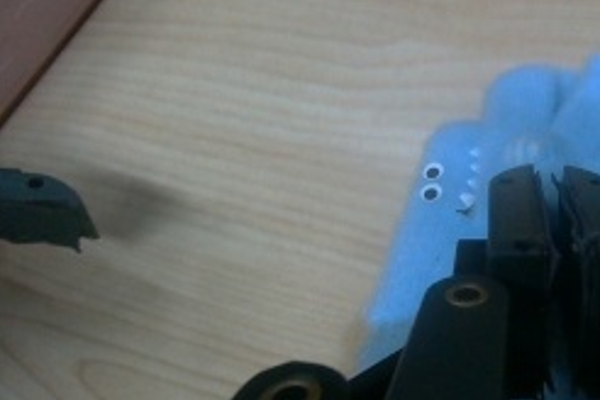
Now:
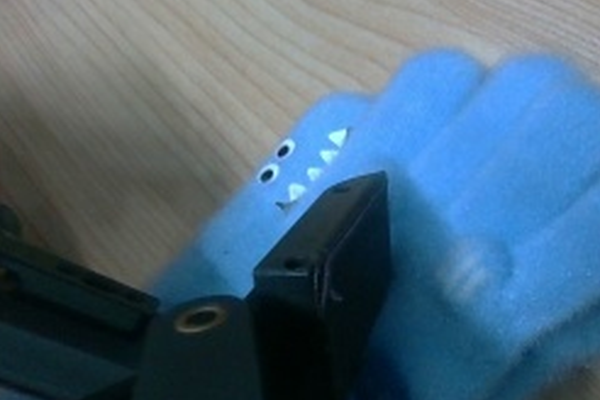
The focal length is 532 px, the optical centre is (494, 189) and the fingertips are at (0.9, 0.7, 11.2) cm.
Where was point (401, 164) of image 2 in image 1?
[544, 152]
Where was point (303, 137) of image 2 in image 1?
[447, 158]
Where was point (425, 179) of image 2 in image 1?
[568, 157]
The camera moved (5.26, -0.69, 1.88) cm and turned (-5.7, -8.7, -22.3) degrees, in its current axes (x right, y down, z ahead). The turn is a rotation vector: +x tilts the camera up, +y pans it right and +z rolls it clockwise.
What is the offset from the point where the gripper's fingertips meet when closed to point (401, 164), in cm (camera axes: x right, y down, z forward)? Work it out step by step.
In image 1: (544, 152)
Lens distortion: small
Without the rotation = (544, 152) rotated by (5.7, 8.7, 22.3) degrees = (648, 136)
Disparity in x = 648 - 401 = 247 px
Pixels from centre = 648 - 494 = 154 px
Depth = (focal length × move right - pixels from centre × move ahead) / disparity = (532 × 5.26 - 154 × 1.88) / 247 = (2798.32 - 289.52) / 247 = 2508.8 / 247 = 10.2 cm
Right of the camera = (x - centre x) × depth / focal length = (401 - 494) × 10.2 / 532 = -1.8 cm
Down from the camera = (y - centre y) × depth / focal length = (164 - 189) × 10.2 / 532 = -0.5 cm
From the fingertips = (right, down, depth) - fingertips = (-1.8, -0.5, 10.2) - (0.9, 0.7, 11.2) = (-2.7, -1.2, -1.0) cm
Between the fingers? maybe
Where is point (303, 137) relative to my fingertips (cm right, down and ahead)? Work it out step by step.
In image 1: (447, 158)
Lens distortion: small
Without the rotation = (447, 158) rotated by (5.7, 8.7, 22.3) degrees = (552, 106)
Disparity in x = 552 - 303 = 249 px
Pixels from centre = 552 - 494 = 58 px
Depth = (focal length × move right - pixels from centre × move ahead) / disparity = (532 × 5.26 - 58 × 1.88) / 249 = (2798.32 - 109.04) / 249 = 2689.28 / 249 = 10.8 cm
Right of the camera = (x - centre x) × depth / focal length = (303 - 494) × 10.8 / 532 = -3.9 cm
Down from the camera = (y - centre y) × depth / focal length = (137 - 189) × 10.8 / 532 = -1.1 cm
From the fingertips = (right, down, depth) - fingertips = (-3.9, -1.1, 10.8) - (0.9, 0.7, 11.2) = (-4.8, -1.8, -0.4) cm
Between the fingers? maybe
